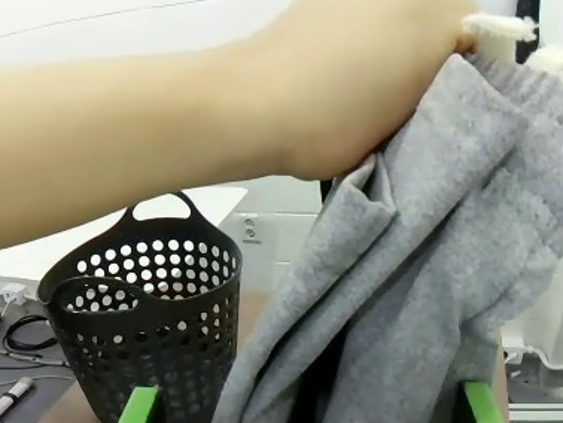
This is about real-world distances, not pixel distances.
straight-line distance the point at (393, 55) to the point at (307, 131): 3.3 centimeters
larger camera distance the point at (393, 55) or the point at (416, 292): The point at (393, 55)
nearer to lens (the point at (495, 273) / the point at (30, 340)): The point at (495, 273)
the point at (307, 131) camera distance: 14.8 centimeters
